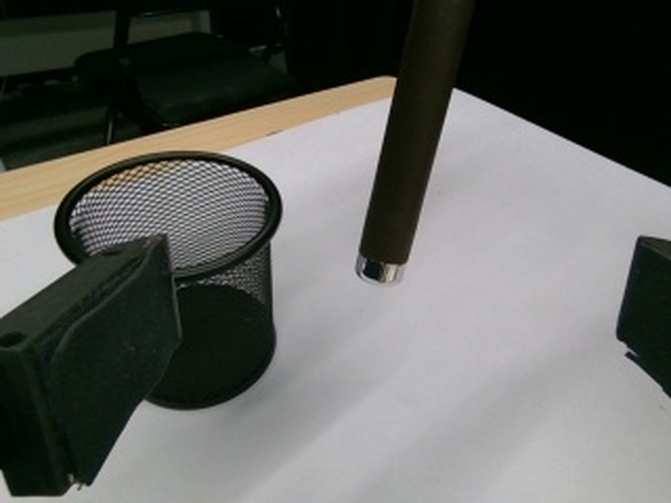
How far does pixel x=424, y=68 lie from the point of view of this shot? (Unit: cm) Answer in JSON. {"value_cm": 13.8}
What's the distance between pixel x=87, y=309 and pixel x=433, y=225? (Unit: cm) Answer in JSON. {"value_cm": 31.7}
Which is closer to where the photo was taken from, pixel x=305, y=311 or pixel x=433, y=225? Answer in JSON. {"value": "pixel x=305, y=311"}
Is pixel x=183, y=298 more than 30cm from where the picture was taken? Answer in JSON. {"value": false}
